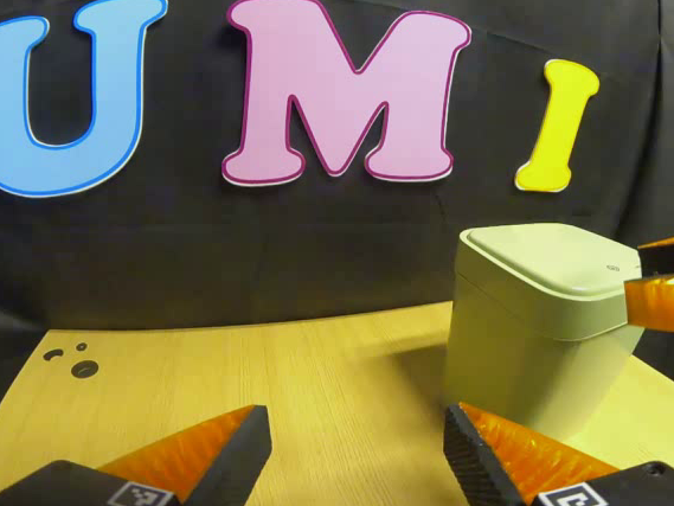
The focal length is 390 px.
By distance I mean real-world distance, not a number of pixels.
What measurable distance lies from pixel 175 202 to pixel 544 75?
0.652m

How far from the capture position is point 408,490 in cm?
34.4

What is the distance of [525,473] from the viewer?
8.2 cm

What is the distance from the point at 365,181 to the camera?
546mm

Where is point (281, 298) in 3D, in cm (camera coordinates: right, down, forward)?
(-9.4, 8.7, 63.1)

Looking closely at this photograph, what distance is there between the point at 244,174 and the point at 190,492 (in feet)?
1.495

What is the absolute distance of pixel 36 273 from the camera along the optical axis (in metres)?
0.482

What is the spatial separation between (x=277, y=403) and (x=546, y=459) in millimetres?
459

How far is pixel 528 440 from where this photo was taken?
0.102 meters

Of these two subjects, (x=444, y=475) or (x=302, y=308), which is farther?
(x=302, y=308)

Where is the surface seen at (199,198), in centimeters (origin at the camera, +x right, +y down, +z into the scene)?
(-18.8, -8.3, 48.9)

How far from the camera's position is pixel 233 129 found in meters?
0.452

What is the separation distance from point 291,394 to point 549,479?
1.562 feet

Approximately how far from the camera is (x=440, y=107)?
516 millimetres

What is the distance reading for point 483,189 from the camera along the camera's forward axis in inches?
23.43

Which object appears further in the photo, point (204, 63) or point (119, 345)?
point (119, 345)

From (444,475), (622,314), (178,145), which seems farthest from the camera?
(178,145)
